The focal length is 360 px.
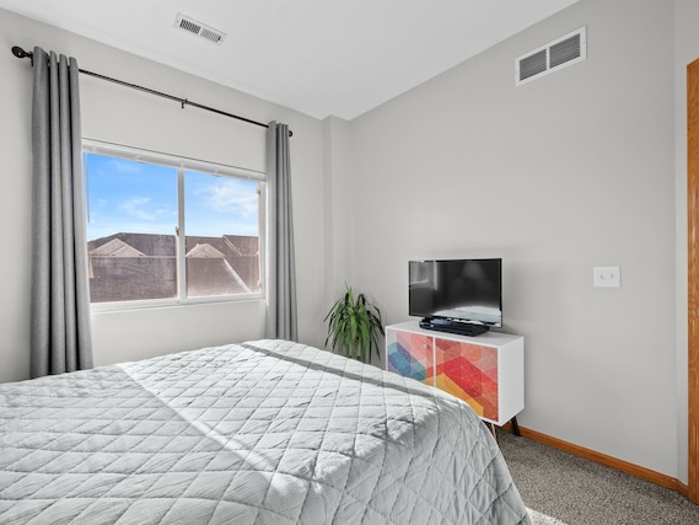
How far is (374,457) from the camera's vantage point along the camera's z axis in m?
1.01

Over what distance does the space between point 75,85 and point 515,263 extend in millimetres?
3180

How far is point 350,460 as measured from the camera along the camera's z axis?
38.4 inches

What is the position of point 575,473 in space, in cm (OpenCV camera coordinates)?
(130, 121, 206)

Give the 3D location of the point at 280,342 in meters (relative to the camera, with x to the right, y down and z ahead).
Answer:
(-0.45, 0.52, 2.34)

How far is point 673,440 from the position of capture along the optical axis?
75.4 inches

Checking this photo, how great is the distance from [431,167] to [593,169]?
1.24m

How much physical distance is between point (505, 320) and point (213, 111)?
2.88 m

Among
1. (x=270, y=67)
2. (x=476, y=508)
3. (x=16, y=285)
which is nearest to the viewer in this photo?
(x=476, y=508)

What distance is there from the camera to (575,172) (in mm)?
2272

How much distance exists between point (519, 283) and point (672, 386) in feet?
3.15

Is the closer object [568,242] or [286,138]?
[568,242]

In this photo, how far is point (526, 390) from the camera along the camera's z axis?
8.25 ft

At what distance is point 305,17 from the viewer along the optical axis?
7.76ft

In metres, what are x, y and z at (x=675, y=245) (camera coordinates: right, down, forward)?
(1.71, -0.09, 1.90)

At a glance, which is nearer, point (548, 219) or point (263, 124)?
point (548, 219)

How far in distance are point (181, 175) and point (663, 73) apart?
327cm

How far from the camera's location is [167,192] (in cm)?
294

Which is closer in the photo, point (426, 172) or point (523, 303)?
point (523, 303)

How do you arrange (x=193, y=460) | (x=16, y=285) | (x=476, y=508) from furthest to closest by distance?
1. (x=16, y=285)
2. (x=476, y=508)
3. (x=193, y=460)

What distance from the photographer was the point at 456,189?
294cm

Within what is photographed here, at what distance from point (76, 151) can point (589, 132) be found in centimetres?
325

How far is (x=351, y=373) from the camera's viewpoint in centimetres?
169
